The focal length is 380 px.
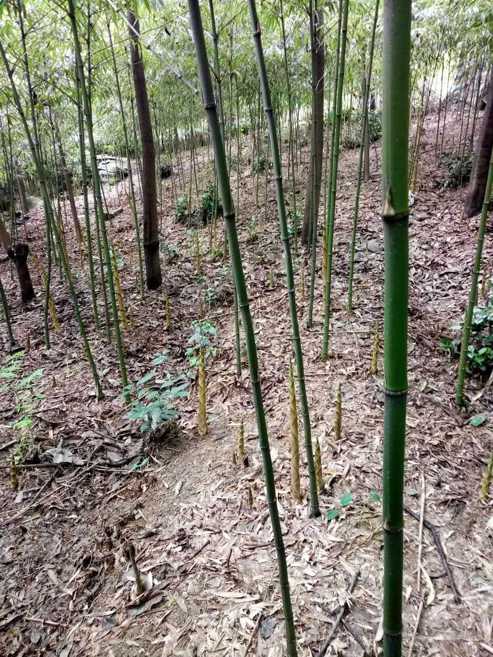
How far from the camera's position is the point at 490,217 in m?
4.53

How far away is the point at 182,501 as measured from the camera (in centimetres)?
187

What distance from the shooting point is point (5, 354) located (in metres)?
3.46

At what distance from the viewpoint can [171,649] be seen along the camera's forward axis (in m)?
1.27

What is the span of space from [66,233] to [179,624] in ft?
25.8

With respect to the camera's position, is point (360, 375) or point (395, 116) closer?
point (395, 116)

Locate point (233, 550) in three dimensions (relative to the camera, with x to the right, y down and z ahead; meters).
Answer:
(-0.05, 0.91, 1.58)

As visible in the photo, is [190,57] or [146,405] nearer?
[146,405]

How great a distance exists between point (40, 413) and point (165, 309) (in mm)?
1641

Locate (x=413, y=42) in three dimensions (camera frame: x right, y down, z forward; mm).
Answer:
(2381, -4079, 5484)

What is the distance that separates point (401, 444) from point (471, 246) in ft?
14.2

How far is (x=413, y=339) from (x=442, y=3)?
4.57 m

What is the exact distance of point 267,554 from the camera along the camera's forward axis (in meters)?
1.54

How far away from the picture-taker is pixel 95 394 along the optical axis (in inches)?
108

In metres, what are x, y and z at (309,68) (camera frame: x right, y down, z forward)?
(0.77, -3.20, 4.73)

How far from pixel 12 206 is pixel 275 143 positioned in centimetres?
543

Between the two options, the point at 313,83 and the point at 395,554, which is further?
the point at 313,83

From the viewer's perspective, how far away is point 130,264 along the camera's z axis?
16.7 feet

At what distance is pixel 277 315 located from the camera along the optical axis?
3.44 metres

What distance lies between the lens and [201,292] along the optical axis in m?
4.11

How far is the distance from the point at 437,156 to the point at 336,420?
6.89 meters

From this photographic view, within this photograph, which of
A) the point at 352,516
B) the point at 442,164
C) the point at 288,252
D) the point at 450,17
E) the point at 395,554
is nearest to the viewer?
the point at 395,554

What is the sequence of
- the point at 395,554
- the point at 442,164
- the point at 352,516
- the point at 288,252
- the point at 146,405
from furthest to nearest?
the point at 442,164 > the point at 146,405 > the point at 352,516 > the point at 288,252 > the point at 395,554
